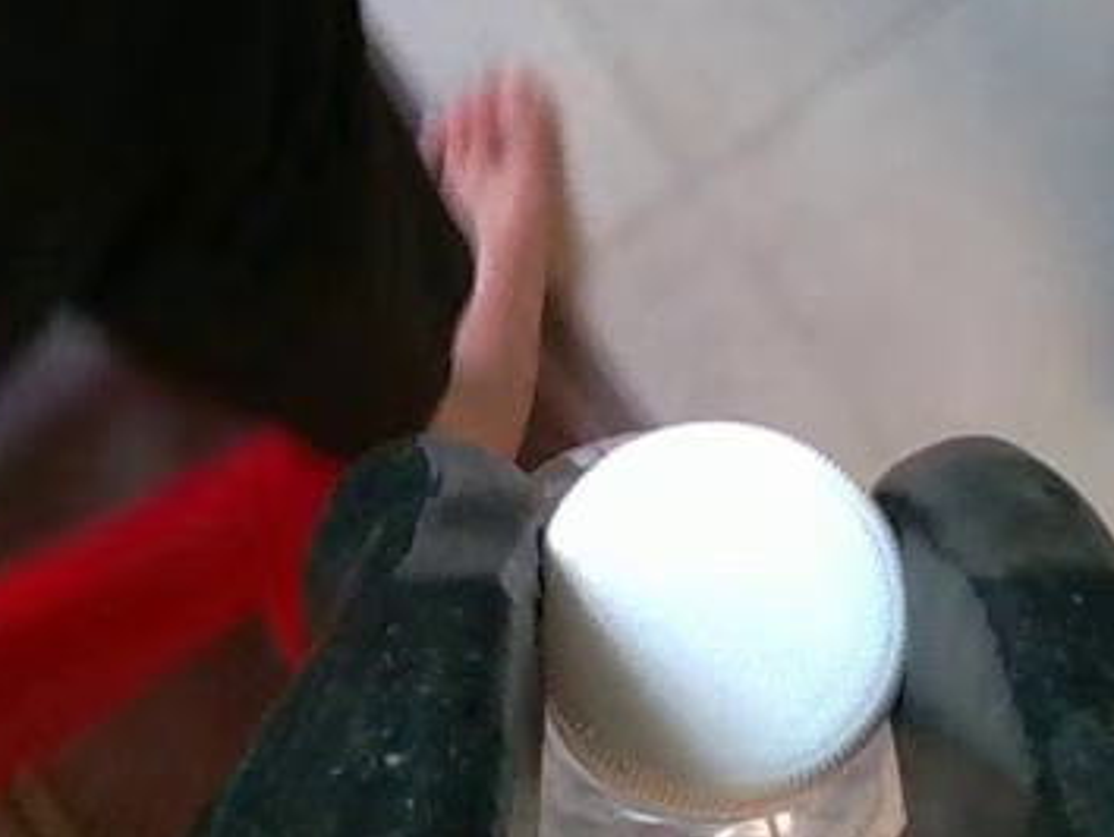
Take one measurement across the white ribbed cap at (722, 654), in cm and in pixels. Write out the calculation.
Real size ≈ 2.9 cm
Edges: (722, 423), (722, 813)
Size in the image = 813 − 423 = 390 px
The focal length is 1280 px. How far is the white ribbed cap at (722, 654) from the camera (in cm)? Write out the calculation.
Depth = focal length × real size / size in the image = 1280 × 2.9 / 390 = 9.5 cm
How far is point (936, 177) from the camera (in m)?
0.61
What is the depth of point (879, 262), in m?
0.62
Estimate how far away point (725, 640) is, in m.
0.09
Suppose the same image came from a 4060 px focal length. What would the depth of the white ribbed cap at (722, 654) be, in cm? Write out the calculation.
Depth = focal length × real size / size in the image = 4060 × 2.9 / 390 = 30.2 cm
